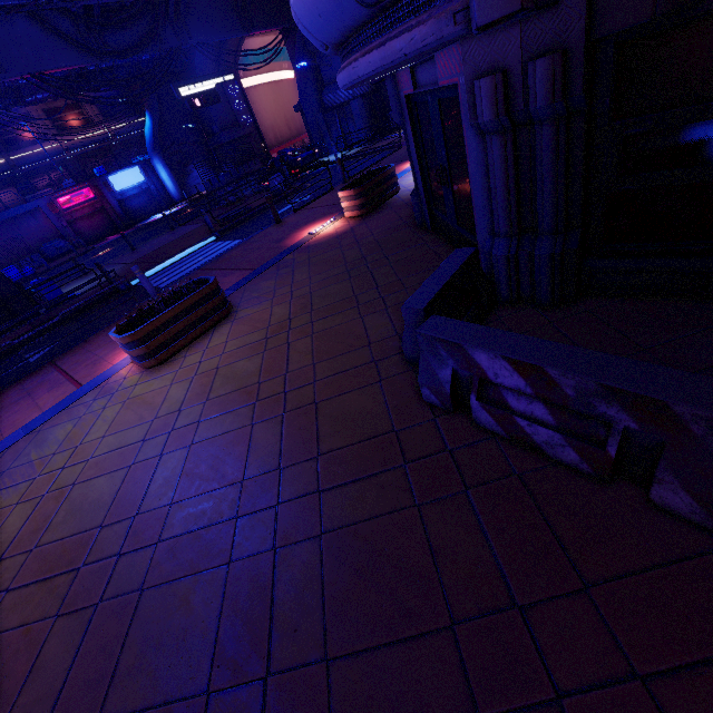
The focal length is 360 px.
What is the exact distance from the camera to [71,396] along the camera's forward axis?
23.6ft

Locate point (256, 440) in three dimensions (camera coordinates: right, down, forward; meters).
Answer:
(-1.23, 1.04, 4.39)

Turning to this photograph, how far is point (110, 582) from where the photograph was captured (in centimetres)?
345

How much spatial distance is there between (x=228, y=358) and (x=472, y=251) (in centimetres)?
438

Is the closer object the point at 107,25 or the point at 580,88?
the point at 580,88

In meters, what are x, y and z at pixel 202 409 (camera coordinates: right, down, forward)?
(-2.30, 0.79, 5.32)

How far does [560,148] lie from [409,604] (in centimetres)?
441

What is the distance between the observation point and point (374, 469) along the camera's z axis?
3506 mm

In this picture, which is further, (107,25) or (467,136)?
(107,25)

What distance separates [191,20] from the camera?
68.4 feet

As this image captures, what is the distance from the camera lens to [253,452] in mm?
4238

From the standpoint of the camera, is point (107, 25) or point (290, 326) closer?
point (290, 326)

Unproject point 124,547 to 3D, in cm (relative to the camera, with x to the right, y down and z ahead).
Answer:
(-243, 200, 373)

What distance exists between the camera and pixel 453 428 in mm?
3594

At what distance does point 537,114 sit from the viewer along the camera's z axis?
3.53 meters

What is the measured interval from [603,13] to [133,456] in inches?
275

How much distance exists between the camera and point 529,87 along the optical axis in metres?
3.38

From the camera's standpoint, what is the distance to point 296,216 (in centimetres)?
1393

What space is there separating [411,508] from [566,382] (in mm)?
1610

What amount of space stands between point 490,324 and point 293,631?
12.9ft

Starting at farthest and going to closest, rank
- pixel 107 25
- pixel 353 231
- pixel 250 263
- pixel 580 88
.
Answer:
pixel 107 25
pixel 250 263
pixel 353 231
pixel 580 88

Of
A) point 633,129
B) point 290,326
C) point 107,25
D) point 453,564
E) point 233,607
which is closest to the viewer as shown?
point 453,564

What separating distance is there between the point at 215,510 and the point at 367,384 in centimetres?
220
